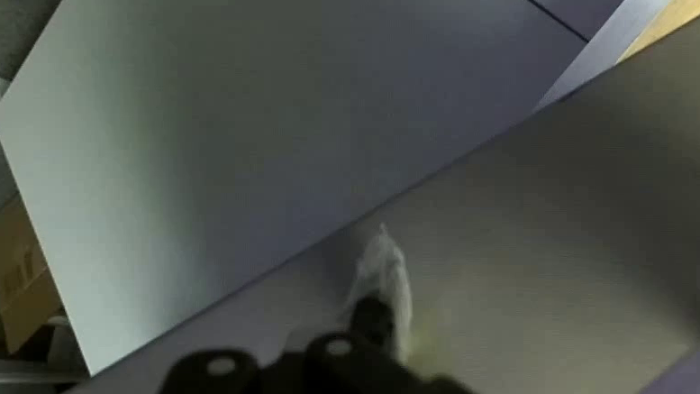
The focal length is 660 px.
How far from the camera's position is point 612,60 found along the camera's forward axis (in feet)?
1.386

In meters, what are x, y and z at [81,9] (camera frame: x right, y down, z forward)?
(-0.299, -0.211, 0.810)

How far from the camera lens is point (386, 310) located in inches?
5.16

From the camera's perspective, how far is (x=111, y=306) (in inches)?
26.63

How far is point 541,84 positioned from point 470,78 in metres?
0.057

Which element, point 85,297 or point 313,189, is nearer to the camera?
point 313,189

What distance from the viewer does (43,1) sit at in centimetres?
86.9

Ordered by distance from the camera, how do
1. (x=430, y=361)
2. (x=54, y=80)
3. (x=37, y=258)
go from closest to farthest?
(x=430, y=361), (x=54, y=80), (x=37, y=258)

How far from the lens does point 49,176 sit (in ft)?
2.565

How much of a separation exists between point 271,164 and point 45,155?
33.7 cm

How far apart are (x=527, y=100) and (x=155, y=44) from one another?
41.8 cm

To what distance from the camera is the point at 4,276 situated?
38.53 inches

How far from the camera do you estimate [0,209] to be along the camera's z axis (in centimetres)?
101.6

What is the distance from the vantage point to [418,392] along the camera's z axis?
9.3cm

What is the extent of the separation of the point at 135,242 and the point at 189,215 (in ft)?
0.248

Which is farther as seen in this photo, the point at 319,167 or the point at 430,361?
the point at 319,167

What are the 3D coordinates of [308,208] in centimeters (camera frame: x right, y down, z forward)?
(-3.3, 1.0, 55.7)

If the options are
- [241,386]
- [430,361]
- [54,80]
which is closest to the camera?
[241,386]

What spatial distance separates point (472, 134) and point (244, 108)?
0.765 ft

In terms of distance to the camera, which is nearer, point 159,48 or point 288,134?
point 288,134

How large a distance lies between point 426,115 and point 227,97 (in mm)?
217

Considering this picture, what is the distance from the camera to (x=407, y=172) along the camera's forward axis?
512 mm

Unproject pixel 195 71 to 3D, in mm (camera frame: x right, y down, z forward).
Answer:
(-147, -120, 675)
